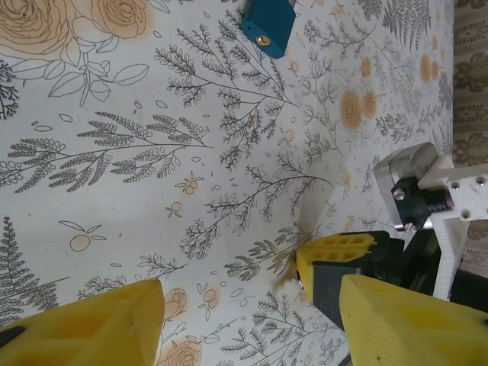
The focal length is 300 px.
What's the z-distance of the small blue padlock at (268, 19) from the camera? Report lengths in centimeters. 19.4
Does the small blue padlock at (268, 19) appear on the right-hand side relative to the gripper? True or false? True
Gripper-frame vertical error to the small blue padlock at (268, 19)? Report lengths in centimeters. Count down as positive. -8.4
